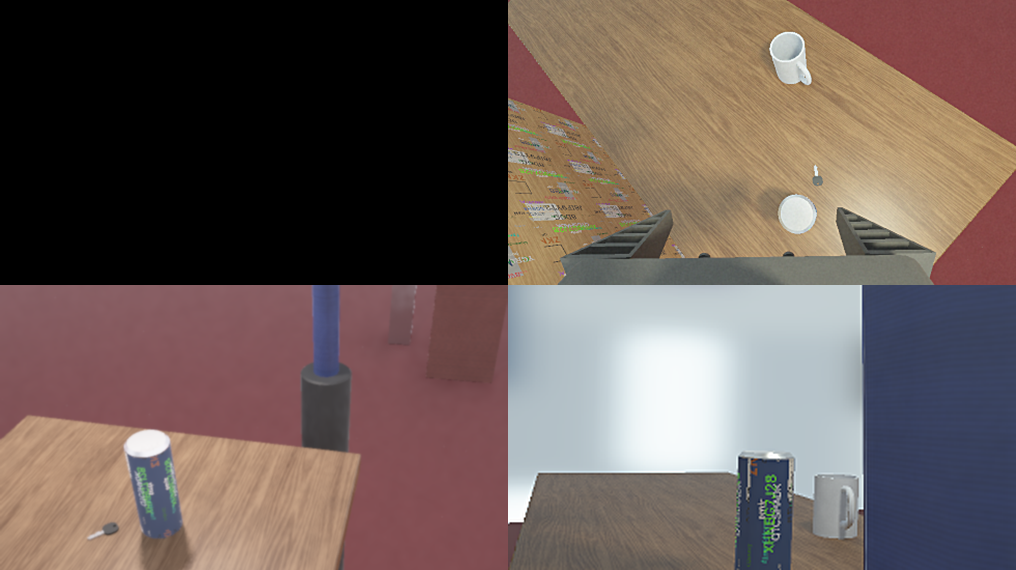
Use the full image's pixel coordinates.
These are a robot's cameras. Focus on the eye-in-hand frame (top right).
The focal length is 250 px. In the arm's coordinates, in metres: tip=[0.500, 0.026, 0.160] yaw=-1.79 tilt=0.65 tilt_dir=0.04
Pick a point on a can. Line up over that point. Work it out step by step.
Can: at (797, 214)
Spot straight below the gripper: (791, 212)
Error right in the image ≈ 0.009 m
Error up in the image ≈ -0.002 m
Image right, in the arm's axes = (cos(yaw), sin(yaw)) = (cos(-1.79), sin(-1.79)) = (-0.217, -0.976)
Image up, in the arm's axes = (-sin(yaw), cos(yaw)) = (0.976, -0.217)
Move = error right × image right + error up × image up = 0.009 × (-0.217, -0.976) + (-0.002) × (0.976, -0.217) = (-0.004, -0.008) m
Goal = tip + move = (0.500, 0.026) + (-0.004, -0.008) = (0.496, 0.018) m
Distance to move = √((-0.004)² + (-0.008)²) = 0.009 m
Lined up before the move (within 0.02 m)? 0.009 < 0.02, so yes
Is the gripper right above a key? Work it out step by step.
Key: at (817, 177)
Spot straight below the gripper: (791, 212)
Error right in the image ≈ 0.038 m
Error up in the image ≈ 0.062 m
Image right, in the arm's axes = (cos(yaw), sin(yaw)) = (cos(-1.79), sin(-1.79)) = (-0.217, -0.976)
Image up, in the arm's axes = (-sin(yaw), cos(yaw)) = (0.976, -0.217)
Move = error right × image right + error up × image up = 0.038 × (-0.217, -0.976) + 0.062 × (0.976, -0.217) = (0.052, -0.051) m
Goal = tip + move = (0.500, 0.026) + (0.052, -0.051) = (0.552, -0.025) m
Distance to move = √(0.052² + (-0.051)²) = 0.073 m
Lined up (within 0.02 m)? 0.073 ≥ 0.02, so no
